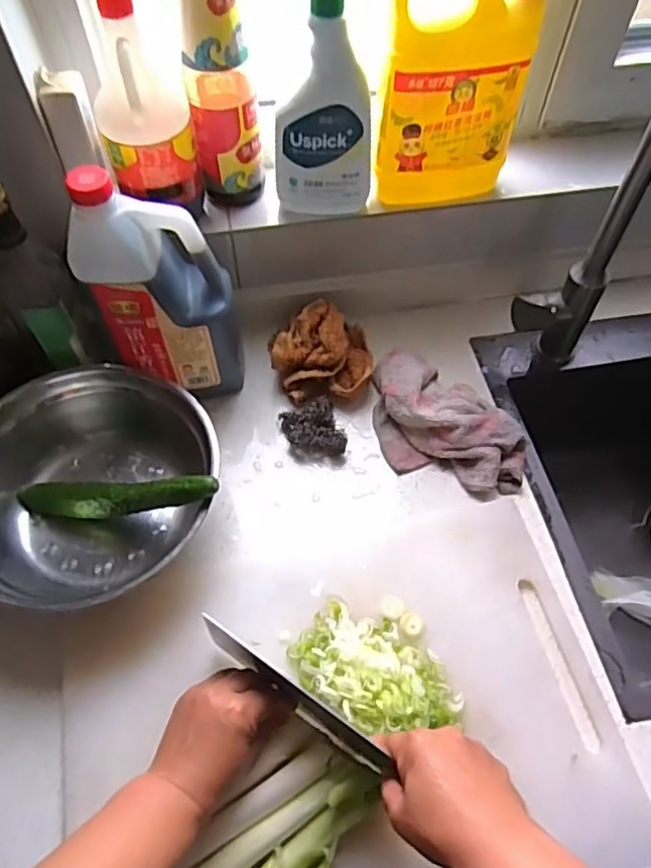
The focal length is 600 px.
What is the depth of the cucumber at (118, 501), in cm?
60.3
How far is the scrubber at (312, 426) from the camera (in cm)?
69.1
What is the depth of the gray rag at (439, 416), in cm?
68.4
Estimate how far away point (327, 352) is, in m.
0.68
